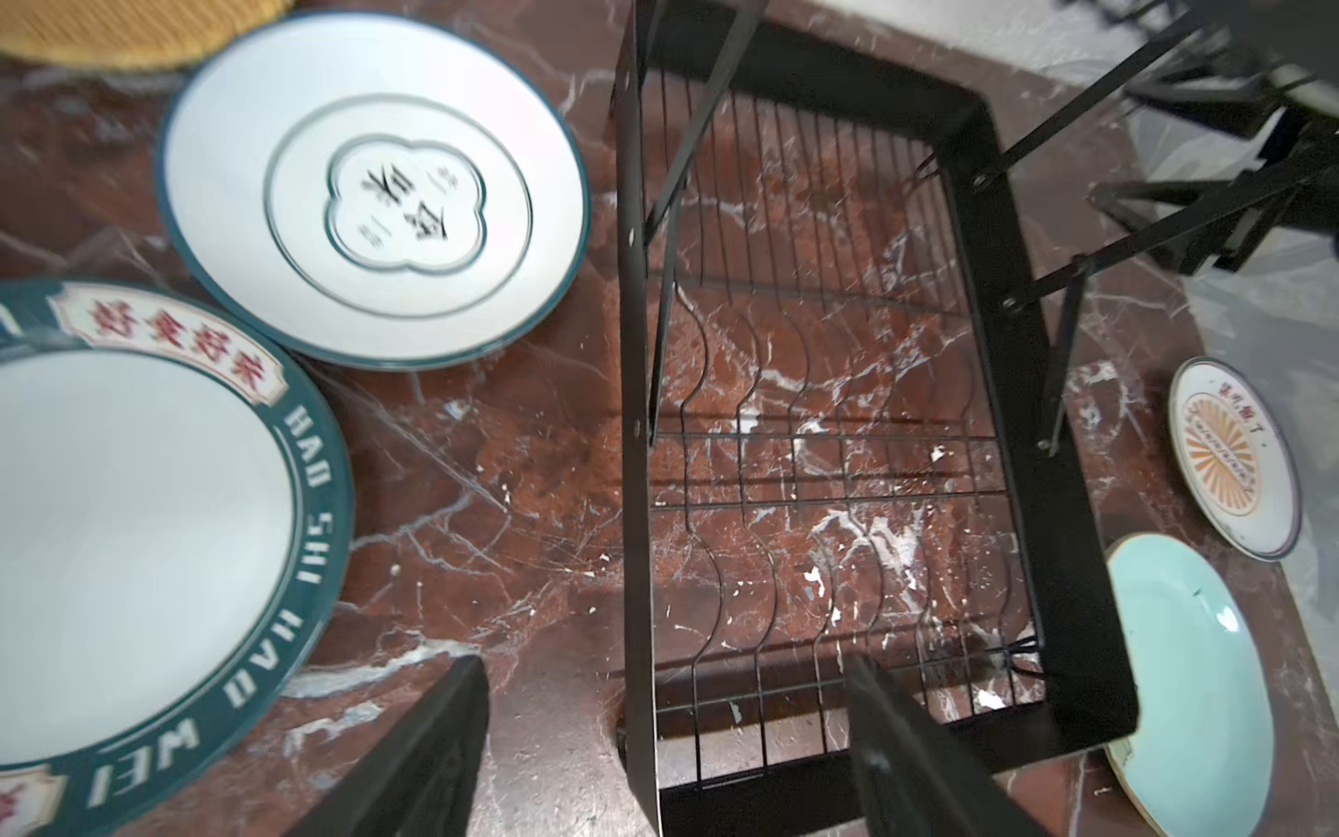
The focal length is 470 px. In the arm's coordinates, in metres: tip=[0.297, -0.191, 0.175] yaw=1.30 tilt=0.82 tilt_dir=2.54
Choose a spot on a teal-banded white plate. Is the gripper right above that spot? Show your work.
Teal-banded white plate: at (144, 520)
Spot straight below the gripper: (563, 613)
Offset right in the picture ≈ -0.178 m
Offset up in the picture ≈ 0.040 m
Picture right, in the arm's axes = (cos(yaw), sin(yaw)) = (cos(1.30), sin(1.30)) = (0.267, 0.964)
Picture up, in the arm's axes = (-sin(yaw), cos(yaw)) = (-0.964, 0.267)
Move = offset right * picture right + offset up * picture up = -0.178 * (0.267, 0.964) + 0.040 * (-0.964, 0.267) = (-0.086, -0.161) m
Target = tip + move = (0.297, -0.191) + (-0.086, -0.161) = (0.211, -0.352) m
Length of the move = sqrt((-0.086)^2 + (-0.161)^2) = 0.183 m
Lined up (within 0.02 m)? 0.183 >= 0.02, so no
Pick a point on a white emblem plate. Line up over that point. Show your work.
White emblem plate: at (378, 188)
Spot straight below the gripper: (563, 613)
Offset right in the picture ≈ -0.115 m
Offset up in the picture ≈ 0.211 m
Picture right, in the arm's axes = (cos(yaw), sin(yaw)) = (cos(1.30), sin(1.30)) = (0.267, 0.964)
Picture up, in the arm's axes = (-sin(yaw), cos(yaw)) = (-0.964, 0.267)
Move = offset right * picture right + offset up * picture up = -0.115 * (0.267, 0.964) + 0.211 * (-0.964, 0.267) = (-0.234, -0.055) m
Target = tip + move = (0.297, -0.191) + (-0.234, -0.055) = (0.063, -0.246) m
Length of the move = sqrt((-0.234)^2 + (-0.055)^2) = 0.240 m
Already lined up (within 0.02 m)? 0.240 >= 0.02, so no
